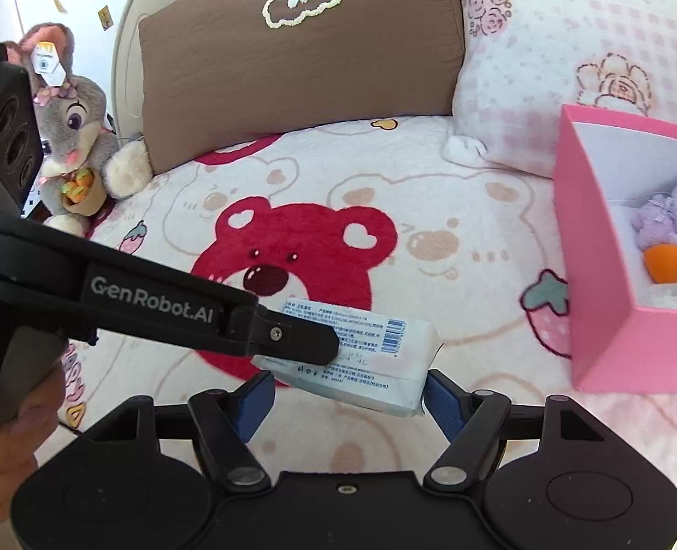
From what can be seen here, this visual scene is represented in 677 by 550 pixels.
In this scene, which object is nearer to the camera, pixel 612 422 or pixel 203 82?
pixel 612 422

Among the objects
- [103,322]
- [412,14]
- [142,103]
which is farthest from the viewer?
[142,103]

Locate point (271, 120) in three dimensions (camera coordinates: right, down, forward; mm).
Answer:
(-98, -227, 462)

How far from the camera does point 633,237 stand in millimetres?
216

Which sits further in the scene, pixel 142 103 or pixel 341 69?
pixel 142 103

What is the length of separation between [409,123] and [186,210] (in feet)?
1.047

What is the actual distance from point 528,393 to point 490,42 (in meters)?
0.336

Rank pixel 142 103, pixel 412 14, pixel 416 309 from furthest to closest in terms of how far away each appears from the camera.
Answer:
1. pixel 142 103
2. pixel 412 14
3. pixel 416 309

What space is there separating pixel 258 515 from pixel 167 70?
64.0 centimetres

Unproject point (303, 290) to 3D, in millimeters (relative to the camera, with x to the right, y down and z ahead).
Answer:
(-30, 13, 296)

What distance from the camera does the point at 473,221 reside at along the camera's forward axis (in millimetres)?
285

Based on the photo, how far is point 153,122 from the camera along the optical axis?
50.9 centimetres

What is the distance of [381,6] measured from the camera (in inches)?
12.17

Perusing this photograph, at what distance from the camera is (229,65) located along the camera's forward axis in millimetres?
417

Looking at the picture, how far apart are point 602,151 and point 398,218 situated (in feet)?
0.659

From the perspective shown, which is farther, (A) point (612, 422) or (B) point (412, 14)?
(B) point (412, 14)

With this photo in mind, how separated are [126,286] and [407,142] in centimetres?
36.5

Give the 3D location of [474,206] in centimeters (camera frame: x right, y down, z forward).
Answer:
(12.3, -6.4, 29.5)

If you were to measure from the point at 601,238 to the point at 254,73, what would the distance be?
453mm

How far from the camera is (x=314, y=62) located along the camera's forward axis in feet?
1.249

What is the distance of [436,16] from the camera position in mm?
302

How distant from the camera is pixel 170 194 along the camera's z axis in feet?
1.627

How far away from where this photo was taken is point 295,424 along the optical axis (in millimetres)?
226
